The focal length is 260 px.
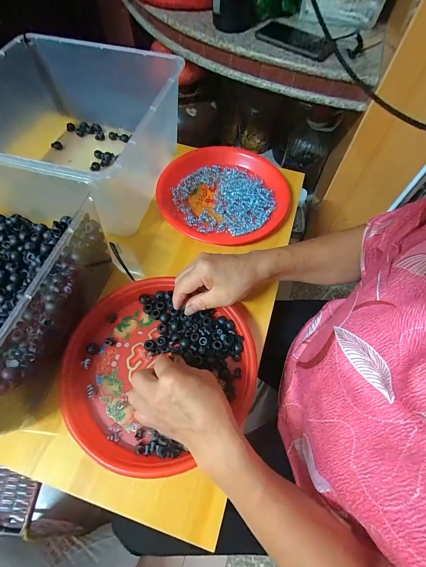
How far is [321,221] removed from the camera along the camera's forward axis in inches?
33.45

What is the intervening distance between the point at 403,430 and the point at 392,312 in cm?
8.7

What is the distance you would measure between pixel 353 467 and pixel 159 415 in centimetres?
17.2

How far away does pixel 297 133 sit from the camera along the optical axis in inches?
45.06

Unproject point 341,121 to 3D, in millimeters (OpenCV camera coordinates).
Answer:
(400, -498, 832)

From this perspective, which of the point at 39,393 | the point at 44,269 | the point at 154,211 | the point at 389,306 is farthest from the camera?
the point at 154,211

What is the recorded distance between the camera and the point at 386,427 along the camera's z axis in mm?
192

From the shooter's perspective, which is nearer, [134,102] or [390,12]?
[134,102]

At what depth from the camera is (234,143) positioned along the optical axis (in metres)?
1.32

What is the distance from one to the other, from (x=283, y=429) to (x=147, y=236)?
1.197ft

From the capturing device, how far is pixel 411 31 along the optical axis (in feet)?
1.45

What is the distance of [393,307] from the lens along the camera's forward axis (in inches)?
8.20

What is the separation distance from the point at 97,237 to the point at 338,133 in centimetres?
90.9

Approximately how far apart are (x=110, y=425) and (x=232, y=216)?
1.193 ft

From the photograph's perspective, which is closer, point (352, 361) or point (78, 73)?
point (352, 361)

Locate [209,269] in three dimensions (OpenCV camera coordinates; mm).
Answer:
(-4, -15, 301)

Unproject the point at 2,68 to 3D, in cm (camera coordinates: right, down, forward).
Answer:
(-37.1, -37.5, 48.8)

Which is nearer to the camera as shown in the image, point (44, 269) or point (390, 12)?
point (44, 269)

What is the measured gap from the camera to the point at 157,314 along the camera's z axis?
0.37 metres

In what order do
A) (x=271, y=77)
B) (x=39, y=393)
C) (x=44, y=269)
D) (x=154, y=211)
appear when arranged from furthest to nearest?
(x=271, y=77) > (x=154, y=211) > (x=39, y=393) > (x=44, y=269)

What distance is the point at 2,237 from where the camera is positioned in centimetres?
39.7

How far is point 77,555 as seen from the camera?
1.655 ft

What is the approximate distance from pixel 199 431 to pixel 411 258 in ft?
0.79
